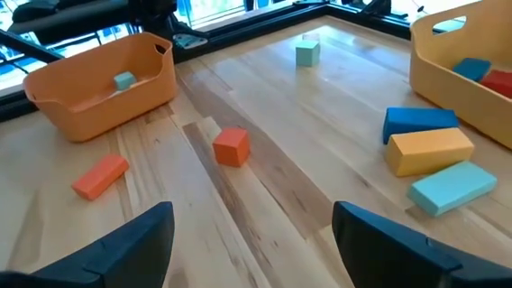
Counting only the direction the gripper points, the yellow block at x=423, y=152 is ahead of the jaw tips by 5.9 inches.
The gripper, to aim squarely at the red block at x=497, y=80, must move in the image up.
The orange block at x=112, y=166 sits 10.8 inches from the gripper's fingertips.
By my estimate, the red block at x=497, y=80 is 13.1 inches from the camera.
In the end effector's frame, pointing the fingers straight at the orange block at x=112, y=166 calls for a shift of 5.8 inches to the left and 2.7 inches down.
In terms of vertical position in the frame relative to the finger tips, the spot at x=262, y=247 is further down.
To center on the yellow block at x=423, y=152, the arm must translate right.
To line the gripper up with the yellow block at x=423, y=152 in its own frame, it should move 6.3 inches to the right and 1.0 inches down.
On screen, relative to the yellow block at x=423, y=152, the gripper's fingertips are lower.
